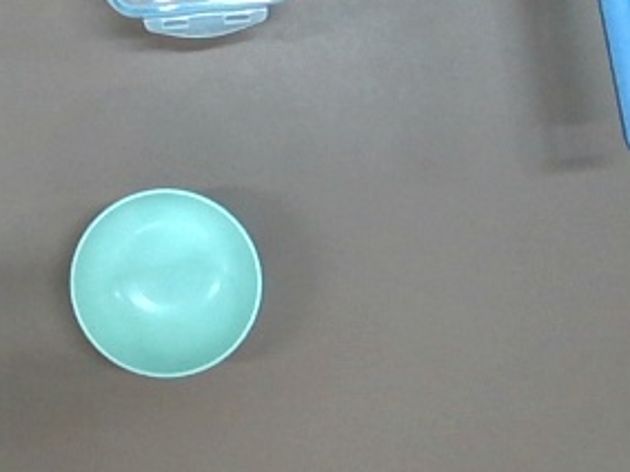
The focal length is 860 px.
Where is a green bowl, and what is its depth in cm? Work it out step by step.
Pixel: (163, 264)
Endpoints: (72, 283), (260, 283)
Span in pixels = 260 − 72 = 188 px
True span ≈ 13.6 cm
Distance = focal length × true span / span in pixels = 860 × 13.6 / 188 = 62.2 cm
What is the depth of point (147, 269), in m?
0.638
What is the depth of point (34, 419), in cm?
65.6
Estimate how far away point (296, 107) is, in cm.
63.7
